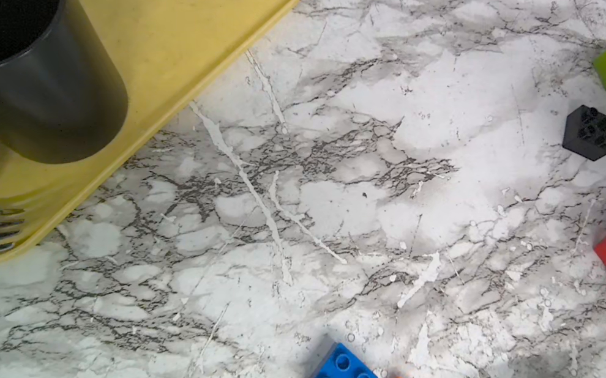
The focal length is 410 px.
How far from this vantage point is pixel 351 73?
1.044 feet

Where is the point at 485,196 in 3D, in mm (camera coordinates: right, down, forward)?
(140, 6, 300)

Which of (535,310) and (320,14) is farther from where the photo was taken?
(320,14)

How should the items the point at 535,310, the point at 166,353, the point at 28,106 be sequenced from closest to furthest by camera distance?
the point at 28,106, the point at 166,353, the point at 535,310

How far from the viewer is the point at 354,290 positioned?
0.893 ft

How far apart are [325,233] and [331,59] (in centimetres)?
13.0

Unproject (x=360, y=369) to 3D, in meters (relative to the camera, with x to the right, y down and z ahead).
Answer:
(0.035, 0.101, 0.242)

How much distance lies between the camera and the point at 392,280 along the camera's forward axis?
10.87 inches

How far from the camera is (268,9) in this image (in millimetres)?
325

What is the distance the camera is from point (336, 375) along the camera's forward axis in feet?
0.78

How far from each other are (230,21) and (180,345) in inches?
8.52

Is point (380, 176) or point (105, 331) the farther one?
point (380, 176)

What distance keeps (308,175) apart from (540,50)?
0.782 feet

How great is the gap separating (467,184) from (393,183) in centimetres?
5.9

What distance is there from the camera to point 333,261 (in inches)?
10.88

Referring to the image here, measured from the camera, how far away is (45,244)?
265 mm

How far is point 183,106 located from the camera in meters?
0.29

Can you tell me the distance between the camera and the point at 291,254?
0.28 meters

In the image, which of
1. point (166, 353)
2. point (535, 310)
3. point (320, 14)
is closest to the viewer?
point (166, 353)

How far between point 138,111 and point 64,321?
0.426ft

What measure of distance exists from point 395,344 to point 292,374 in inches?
2.70

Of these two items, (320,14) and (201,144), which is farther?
(320,14)

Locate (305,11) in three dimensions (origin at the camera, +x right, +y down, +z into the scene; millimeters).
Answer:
(4, -132, 330)
